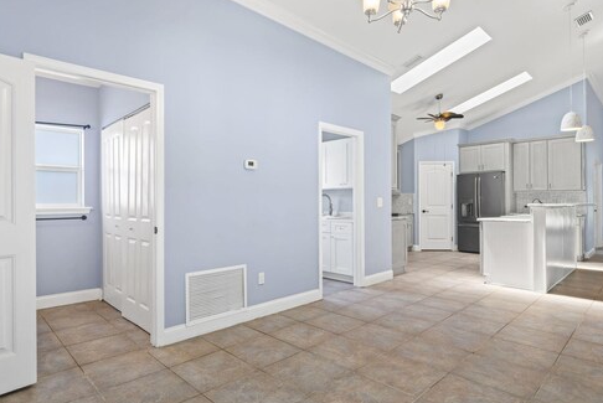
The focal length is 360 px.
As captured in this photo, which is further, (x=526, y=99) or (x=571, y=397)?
(x=526, y=99)

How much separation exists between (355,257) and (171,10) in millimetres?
3657

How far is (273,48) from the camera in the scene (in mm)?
3843

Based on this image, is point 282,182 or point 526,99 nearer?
point 282,182

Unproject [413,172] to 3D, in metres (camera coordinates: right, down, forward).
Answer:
(2.85, -0.74, 9.54)

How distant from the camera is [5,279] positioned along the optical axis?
6.83ft

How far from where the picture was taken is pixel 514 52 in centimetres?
643

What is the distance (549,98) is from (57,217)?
33.0 feet

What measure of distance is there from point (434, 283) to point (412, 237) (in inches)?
161

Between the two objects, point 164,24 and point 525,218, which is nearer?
point 164,24

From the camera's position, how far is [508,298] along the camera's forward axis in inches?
180

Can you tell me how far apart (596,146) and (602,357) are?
7935 mm

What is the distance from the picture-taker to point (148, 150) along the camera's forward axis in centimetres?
316

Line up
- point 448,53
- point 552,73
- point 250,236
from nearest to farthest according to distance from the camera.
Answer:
point 250,236 → point 448,53 → point 552,73

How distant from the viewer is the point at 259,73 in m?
3.69

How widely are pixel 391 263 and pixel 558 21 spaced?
4.31 meters

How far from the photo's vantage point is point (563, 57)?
7.17 metres

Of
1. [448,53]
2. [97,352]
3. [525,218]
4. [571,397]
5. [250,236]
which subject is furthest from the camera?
[448,53]

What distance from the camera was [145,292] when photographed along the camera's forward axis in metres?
3.26

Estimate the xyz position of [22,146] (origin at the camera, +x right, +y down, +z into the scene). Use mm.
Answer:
(-1761, -345, 2150)

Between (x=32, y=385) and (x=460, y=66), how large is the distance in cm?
702

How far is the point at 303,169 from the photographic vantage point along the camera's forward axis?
4.16 metres

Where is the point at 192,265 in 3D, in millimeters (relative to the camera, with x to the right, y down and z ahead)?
(-966, 570, 3129)
